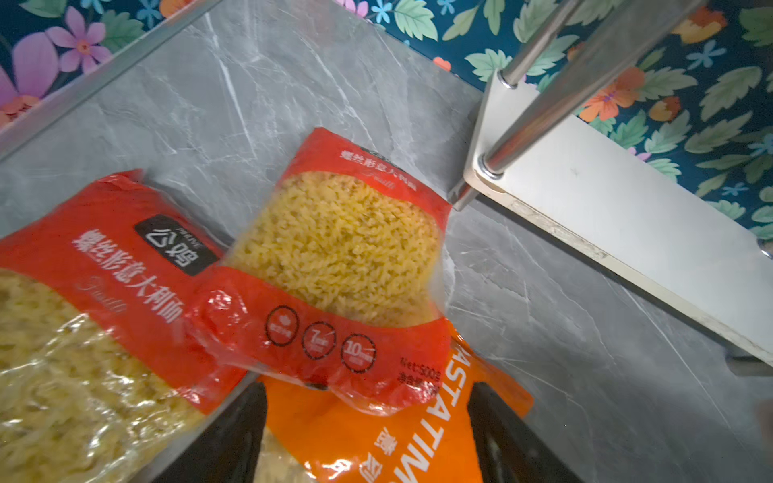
offset from gripper axis to the orange macaroni bag seen at 414,446 (inches):
right by 1, down by 4
forward reach from the fingertips to the fusilli bag seen at 315,309 (inches):
3
